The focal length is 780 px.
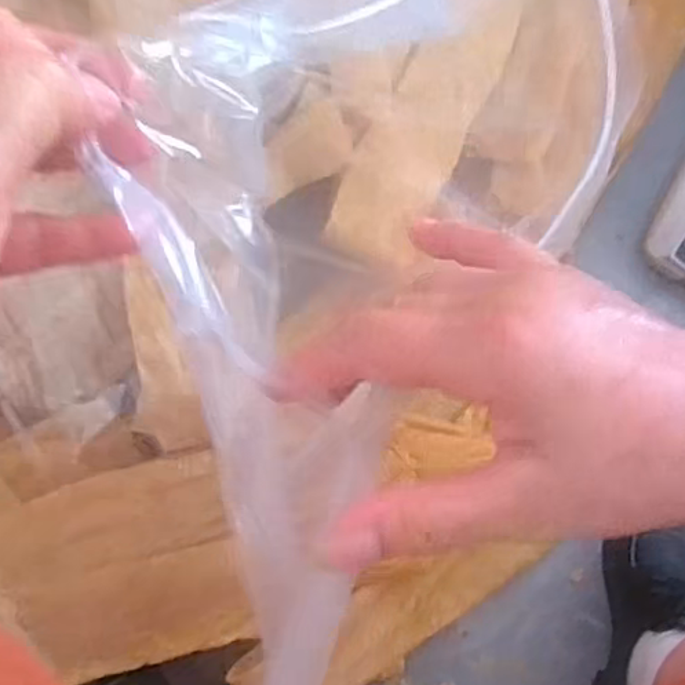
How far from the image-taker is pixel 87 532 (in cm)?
56.1

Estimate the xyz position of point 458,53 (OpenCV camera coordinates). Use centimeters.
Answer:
(10.1, -22.7, 68.9)

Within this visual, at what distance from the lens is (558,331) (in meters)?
0.207

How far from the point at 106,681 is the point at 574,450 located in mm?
472

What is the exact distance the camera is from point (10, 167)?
22.3cm

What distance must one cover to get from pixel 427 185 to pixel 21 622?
44.6 centimetres

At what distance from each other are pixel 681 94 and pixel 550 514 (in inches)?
27.80

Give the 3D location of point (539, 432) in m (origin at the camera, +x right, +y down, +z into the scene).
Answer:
(0.054, 0.025, 0.205)

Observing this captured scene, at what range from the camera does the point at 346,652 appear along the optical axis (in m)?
0.581

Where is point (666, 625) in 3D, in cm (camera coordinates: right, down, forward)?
(24.2, 21.0, 52.8)

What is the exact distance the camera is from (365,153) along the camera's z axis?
63.1 cm

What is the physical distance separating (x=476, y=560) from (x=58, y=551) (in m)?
0.315

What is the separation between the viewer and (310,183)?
24.30 inches

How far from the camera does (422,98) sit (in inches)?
26.08

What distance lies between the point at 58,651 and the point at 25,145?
0.435m

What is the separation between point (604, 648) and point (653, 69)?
0.531m

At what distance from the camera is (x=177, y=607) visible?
0.573m

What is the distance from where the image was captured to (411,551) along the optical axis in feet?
0.700
